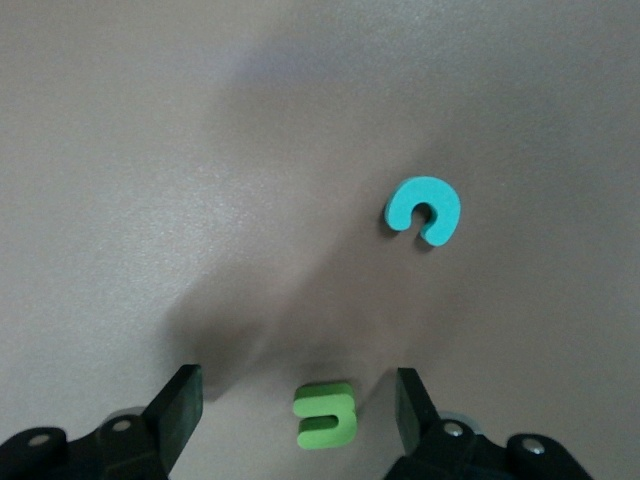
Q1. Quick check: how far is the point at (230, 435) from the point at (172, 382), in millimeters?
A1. 38 millimeters

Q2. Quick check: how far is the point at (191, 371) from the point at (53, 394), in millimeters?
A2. 57 millimeters

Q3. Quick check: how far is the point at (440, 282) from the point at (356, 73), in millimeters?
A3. 81 millimeters

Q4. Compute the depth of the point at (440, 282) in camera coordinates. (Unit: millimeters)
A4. 146 millimeters

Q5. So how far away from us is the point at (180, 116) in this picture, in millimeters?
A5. 132 millimeters

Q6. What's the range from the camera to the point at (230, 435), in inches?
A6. 6.2 inches

